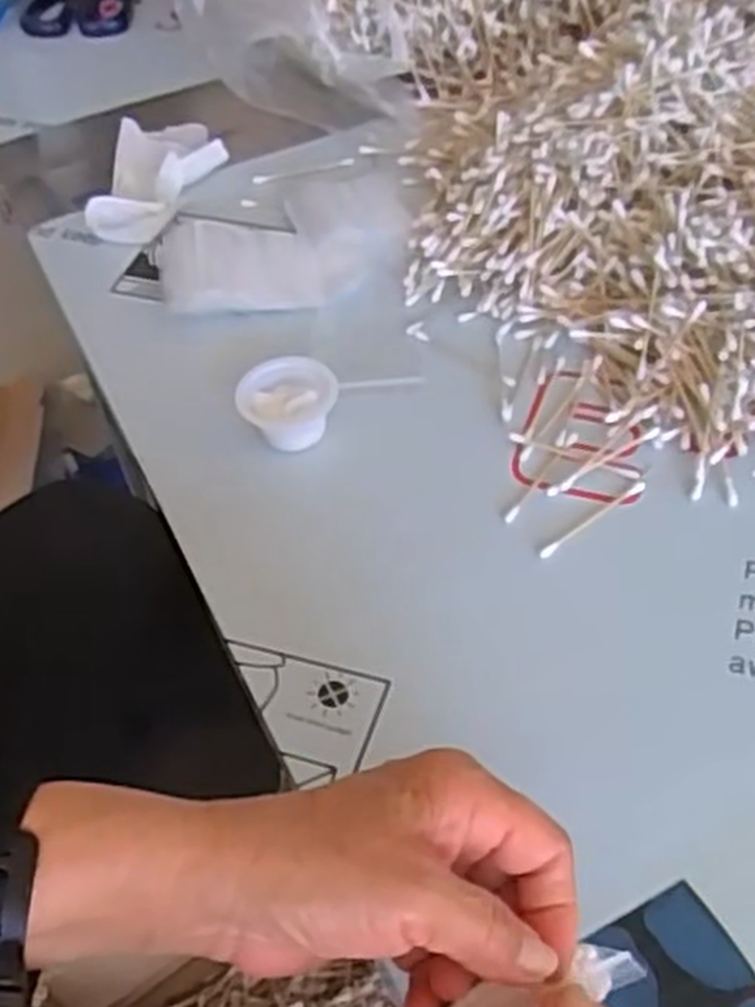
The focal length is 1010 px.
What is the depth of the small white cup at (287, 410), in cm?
55.9
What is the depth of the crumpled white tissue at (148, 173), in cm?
69.6
